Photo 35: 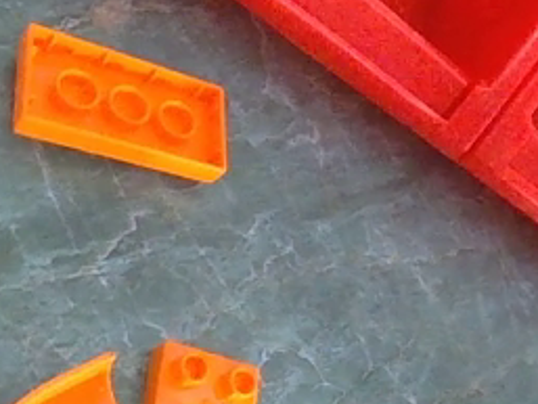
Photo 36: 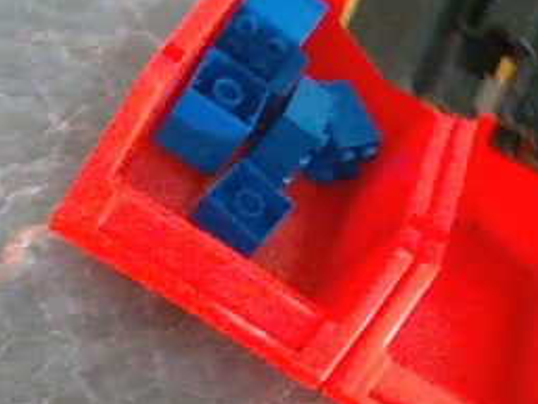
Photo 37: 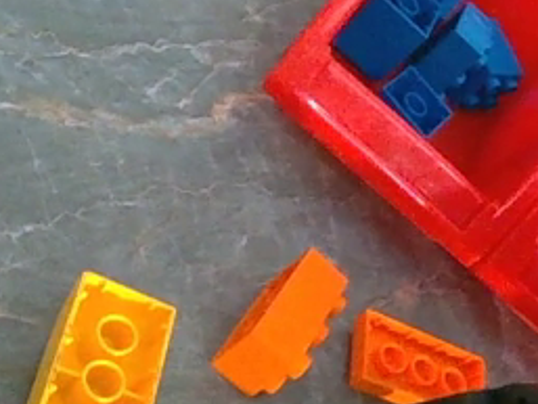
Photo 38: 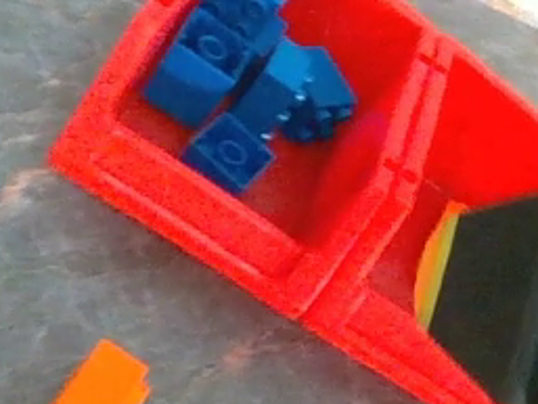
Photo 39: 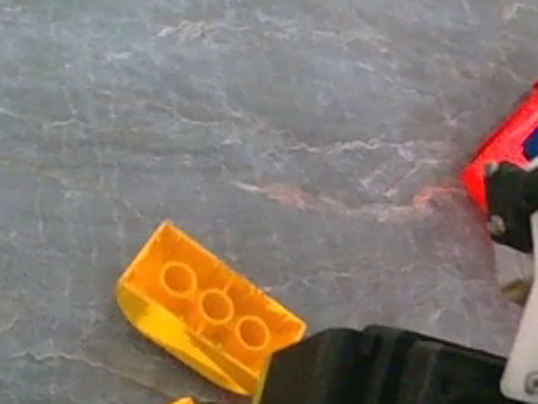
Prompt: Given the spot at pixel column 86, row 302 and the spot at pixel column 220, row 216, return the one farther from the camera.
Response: The spot at pixel column 220, row 216 is the farther one.

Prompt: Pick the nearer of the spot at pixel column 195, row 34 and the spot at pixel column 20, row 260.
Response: The spot at pixel column 20, row 260 is in front.

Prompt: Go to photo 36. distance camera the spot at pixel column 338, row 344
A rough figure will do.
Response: Roughly 0.32 m from the viewpoint.

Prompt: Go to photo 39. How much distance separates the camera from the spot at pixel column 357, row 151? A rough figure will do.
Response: Depth: 0.40 m.

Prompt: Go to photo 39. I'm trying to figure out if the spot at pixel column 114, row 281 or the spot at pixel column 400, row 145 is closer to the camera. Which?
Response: It looks like the spot at pixel column 114, row 281 is nearer.

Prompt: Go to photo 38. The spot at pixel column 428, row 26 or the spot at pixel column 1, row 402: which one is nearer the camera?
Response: Looks like the spot at pixel column 1, row 402.

